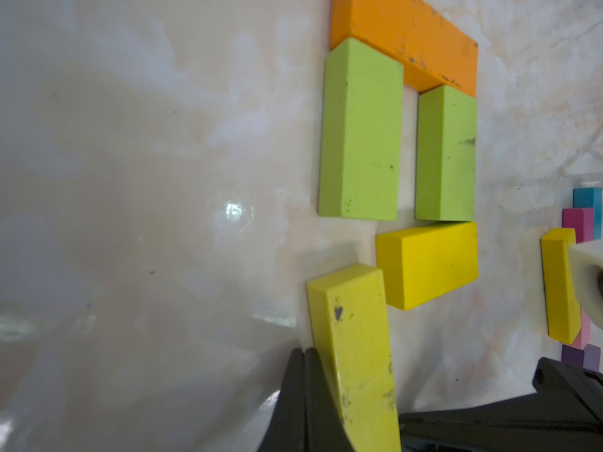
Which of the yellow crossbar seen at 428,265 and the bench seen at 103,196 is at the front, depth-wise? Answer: The bench
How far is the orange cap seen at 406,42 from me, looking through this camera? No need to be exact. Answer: 10 cm
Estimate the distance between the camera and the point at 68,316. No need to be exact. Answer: 7 cm
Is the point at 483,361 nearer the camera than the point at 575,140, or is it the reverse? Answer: The point at 483,361
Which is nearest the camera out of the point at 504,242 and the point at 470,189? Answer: The point at 470,189
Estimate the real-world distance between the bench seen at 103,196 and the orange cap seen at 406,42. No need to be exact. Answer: 12 cm
